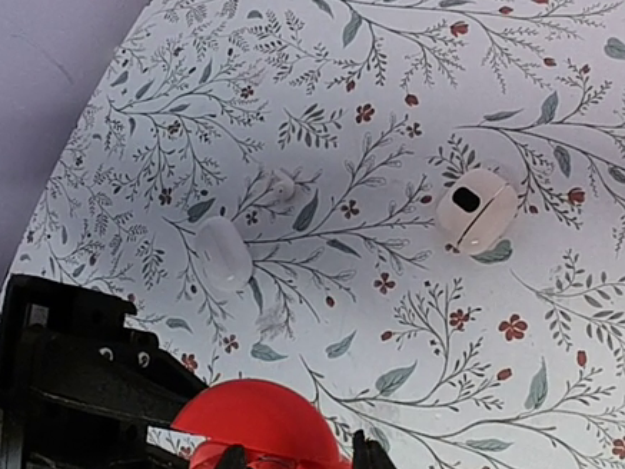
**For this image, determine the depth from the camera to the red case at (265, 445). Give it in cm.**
About 10.9 centimetres.

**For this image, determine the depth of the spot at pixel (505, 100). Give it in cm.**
About 32.3 centimetres.

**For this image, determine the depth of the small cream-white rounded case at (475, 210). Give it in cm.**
About 29.0 centimetres.

